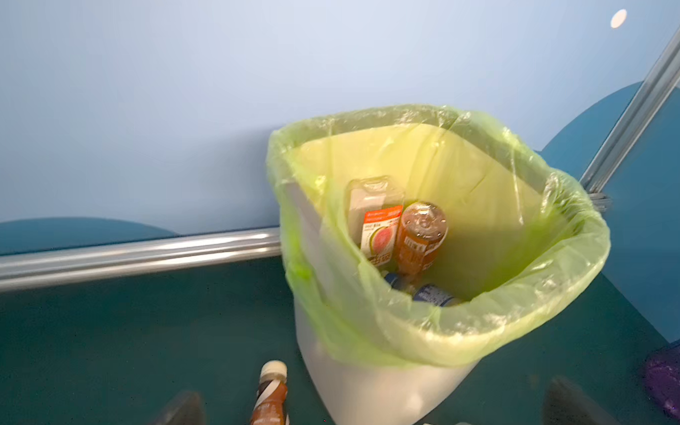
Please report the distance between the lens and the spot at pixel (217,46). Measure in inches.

14.2 inches

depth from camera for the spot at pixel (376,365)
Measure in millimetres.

250 millimetres

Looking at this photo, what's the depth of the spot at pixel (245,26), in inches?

14.0 inches

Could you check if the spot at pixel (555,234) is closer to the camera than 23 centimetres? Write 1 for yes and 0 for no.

0

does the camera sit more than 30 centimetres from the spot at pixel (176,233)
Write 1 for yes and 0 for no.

1

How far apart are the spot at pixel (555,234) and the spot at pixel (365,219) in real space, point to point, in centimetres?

19.3 centimetres

